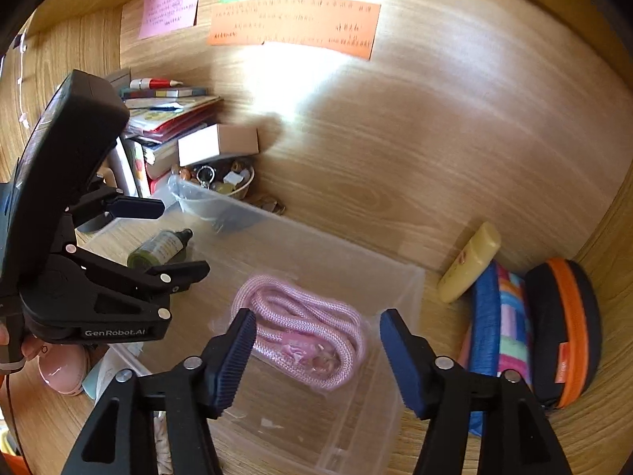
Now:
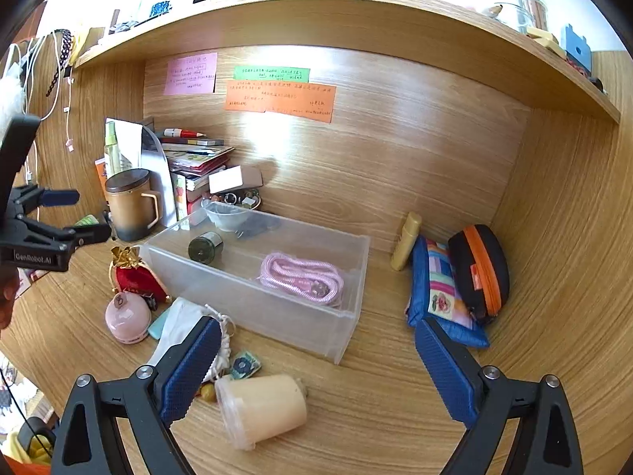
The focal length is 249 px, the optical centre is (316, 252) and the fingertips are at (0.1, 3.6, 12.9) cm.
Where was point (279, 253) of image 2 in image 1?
[270, 276]
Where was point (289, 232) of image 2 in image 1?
[293, 235]
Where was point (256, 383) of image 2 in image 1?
out of view
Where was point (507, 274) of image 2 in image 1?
[598, 362]
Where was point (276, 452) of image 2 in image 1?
out of view
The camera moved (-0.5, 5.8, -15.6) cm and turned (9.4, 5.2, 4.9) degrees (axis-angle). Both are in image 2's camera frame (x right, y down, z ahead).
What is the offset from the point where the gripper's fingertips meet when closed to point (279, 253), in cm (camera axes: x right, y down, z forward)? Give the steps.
Same point in image 1: (270, 276)
Lens distortion: small
With the camera's turn undone = (270, 276) rotated by (-9.4, -5.2, -4.9) degrees = (248, 324)
Shift in y = 324 - 253 = 71 px
Pixels from centre = 324 - 252 = 72 px
Depth = (focal length * move down - pixels from centre * move ahead) / shift = (249 * 5.8 - 72 * (-15.6)) / 71 = (1444.2 - (-1123.2)) / 71 = 2567.4 / 71 = 36.2 cm
Right of the camera = (x - centre x) * depth / focal length = (279 - 316) * 36.2 / 249 = -5.4 cm
Down from the camera = (y - centre y) * depth / focal length = (253 - 252) * 36.2 / 249 = 0.1 cm
Offset = (right, down, depth) - fingertips = (-5.4, 0.1, 36.2) - (0.1, 3.6, 12.9) = (-5.5, -3.5, 23.3) cm
Between the fingers? no
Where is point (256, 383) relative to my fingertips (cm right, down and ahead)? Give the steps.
Same point in image 1: out of view, so can't triangulate
Depth: about 17.7 cm
Right of the camera: about -4.8 cm
Down from the camera: about 10.6 cm
Offset = (right, down, depth) - fingertips = (-4.8, 10.6, 17.7) - (0.1, 3.6, 12.9) = (-4.9, 7.0, 4.8) cm
Between the fingers? no
